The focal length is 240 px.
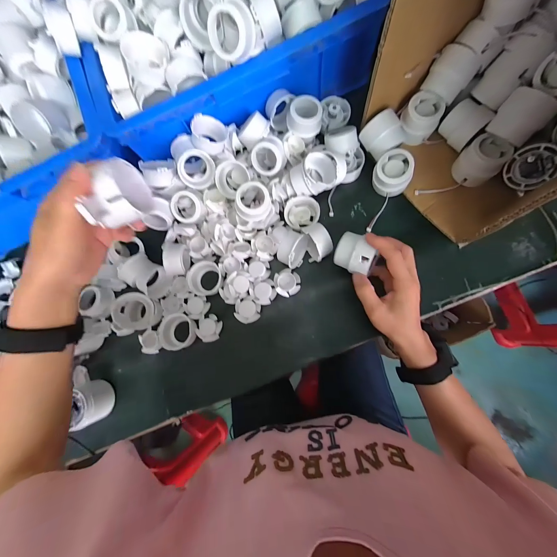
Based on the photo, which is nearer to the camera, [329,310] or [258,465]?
[258,465]

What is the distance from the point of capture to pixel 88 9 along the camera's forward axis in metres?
0.31

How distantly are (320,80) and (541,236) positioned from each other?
39.8cm

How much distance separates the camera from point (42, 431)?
24.1 centimetres

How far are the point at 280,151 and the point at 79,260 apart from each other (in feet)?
0.96

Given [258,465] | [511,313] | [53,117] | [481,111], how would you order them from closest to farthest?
[258,465] < [481,111] < [53,117] < [511,313]

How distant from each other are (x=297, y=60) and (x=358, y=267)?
29.2 centimetres

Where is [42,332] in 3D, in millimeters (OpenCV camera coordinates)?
(-231, 53, 237)

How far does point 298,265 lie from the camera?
387 millimetres

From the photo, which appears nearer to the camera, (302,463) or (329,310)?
(302,463)

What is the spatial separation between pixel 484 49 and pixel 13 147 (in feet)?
2.43

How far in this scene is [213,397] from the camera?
40.6 cm

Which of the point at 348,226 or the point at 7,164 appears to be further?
the point at 7,164

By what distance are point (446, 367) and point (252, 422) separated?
1.559ft

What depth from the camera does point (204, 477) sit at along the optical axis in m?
0.26

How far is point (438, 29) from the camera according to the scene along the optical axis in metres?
0.29

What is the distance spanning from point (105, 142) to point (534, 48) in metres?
0.55

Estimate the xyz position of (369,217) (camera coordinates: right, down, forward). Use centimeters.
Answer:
(14.5, -9.6, 38.4)

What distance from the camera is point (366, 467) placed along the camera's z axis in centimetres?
22.6

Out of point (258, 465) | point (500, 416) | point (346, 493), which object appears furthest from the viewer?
point (500, 416)

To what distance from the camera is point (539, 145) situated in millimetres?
299

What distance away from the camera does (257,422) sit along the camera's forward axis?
604 millimetres

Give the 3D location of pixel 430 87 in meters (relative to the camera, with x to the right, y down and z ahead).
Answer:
(0.211, -0.266, 0.337)
